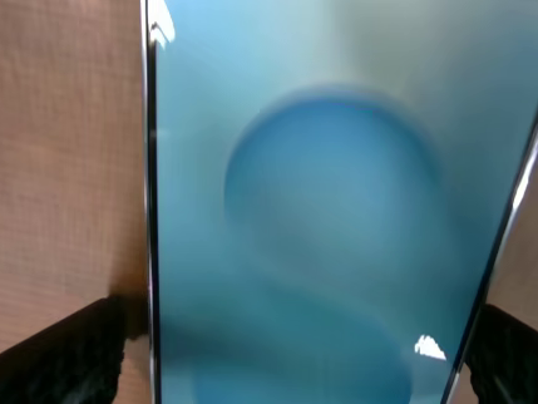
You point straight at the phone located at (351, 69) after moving 1.0 cm right and 5.8 cm up.
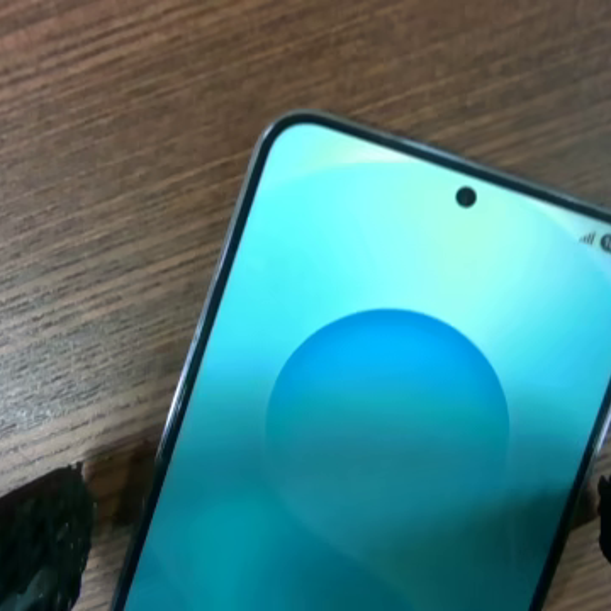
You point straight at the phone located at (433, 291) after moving 1.4 cm right and 3.4 cm up.
